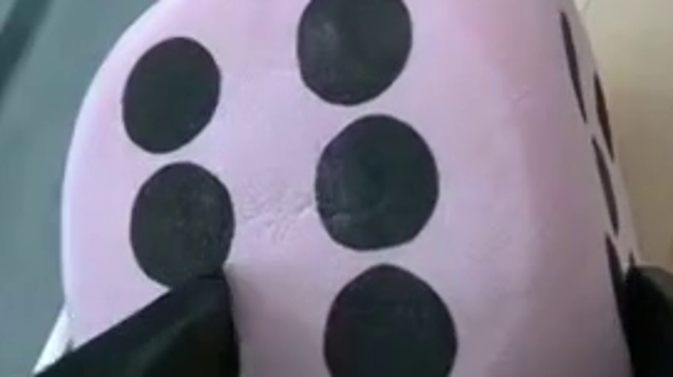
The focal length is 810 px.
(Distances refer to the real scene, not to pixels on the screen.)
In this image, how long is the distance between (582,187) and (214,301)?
46 millimetres

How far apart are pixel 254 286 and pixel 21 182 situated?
1322 millimetres

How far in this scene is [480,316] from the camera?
9.4 centimetres

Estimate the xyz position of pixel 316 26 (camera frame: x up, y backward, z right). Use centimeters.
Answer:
(2.1, -10.5, -0.3)

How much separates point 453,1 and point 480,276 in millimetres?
34

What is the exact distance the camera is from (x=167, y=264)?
0.109m

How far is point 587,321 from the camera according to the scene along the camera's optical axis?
0.095 meters

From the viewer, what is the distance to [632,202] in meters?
0.147

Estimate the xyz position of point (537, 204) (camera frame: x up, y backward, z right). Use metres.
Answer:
(-0.002, -0.094, 0.024)

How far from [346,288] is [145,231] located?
0.099 feet

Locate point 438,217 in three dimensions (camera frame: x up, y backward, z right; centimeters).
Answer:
(-0.3, -9.7, 1.2)

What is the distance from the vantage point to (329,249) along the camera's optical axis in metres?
0.101

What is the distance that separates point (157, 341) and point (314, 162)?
0.031 metres

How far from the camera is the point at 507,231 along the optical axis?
3.71 inches

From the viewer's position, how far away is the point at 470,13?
10.0 cm

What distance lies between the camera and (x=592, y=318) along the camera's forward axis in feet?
0.312

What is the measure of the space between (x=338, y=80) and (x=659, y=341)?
50 millimetres

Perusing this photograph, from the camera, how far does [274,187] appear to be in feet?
0.343
